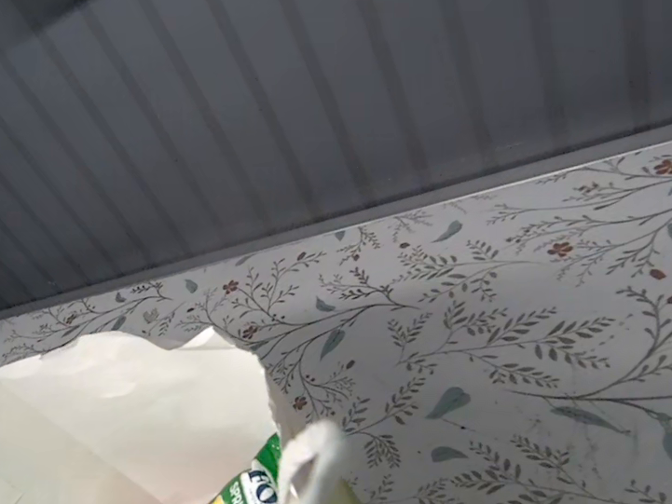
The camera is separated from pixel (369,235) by 0.626 m.
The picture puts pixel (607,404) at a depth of 0.426 m.
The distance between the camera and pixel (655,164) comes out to 0.554 m.
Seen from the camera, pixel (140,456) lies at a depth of 0.273 m.
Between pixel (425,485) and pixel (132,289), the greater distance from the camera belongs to pixel (132,289).
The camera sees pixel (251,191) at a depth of 0.688 m.
